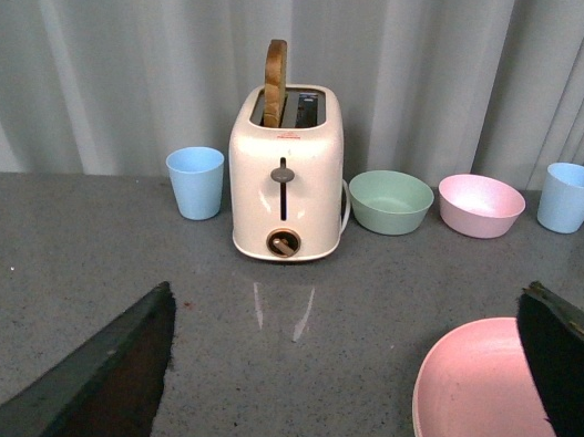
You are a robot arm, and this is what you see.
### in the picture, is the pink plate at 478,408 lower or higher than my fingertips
In the picture, the pink plate at 478,408 appears lower than the fingertips.

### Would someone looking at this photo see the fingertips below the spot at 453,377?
No.

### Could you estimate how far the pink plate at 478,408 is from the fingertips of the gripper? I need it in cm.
Distance from the claw tips to the pink plate at 478,408 is estimated at 34.7 cm.

